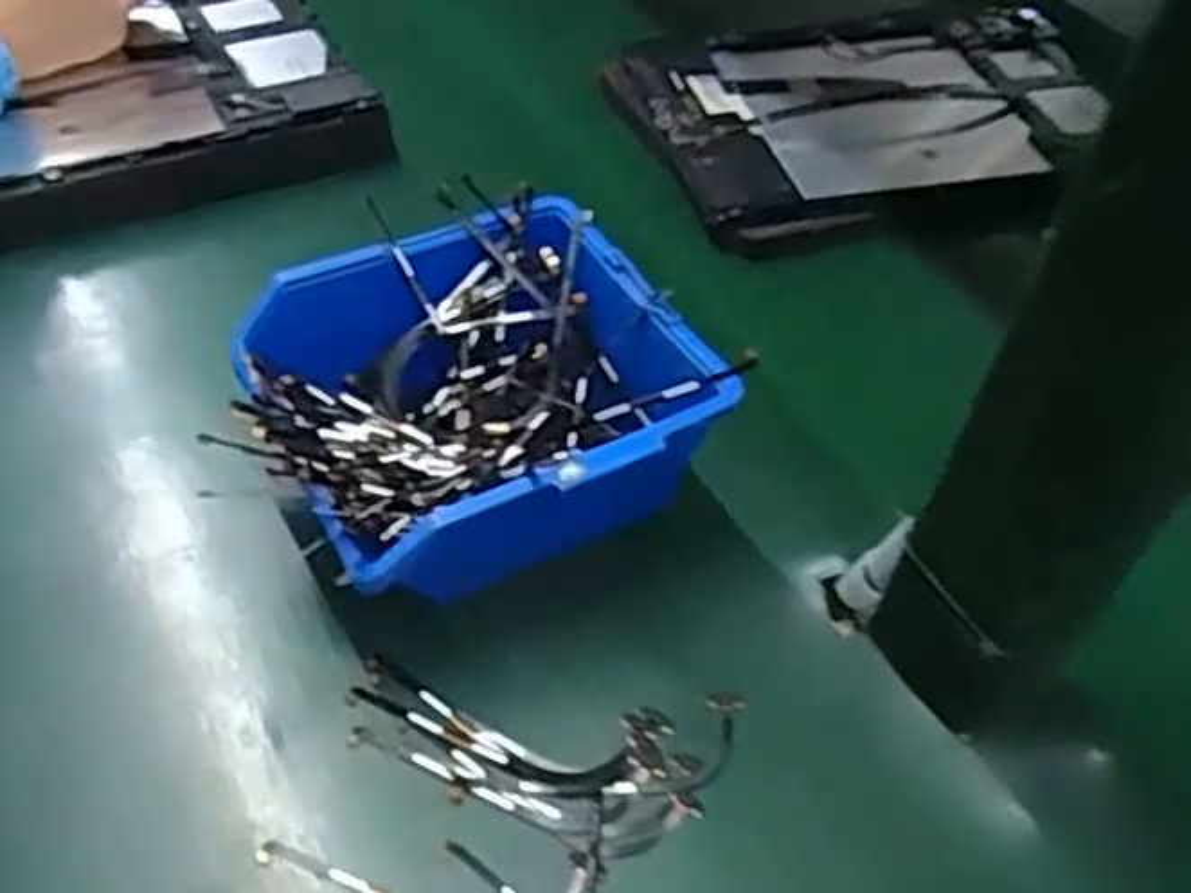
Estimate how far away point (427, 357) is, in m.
0.329
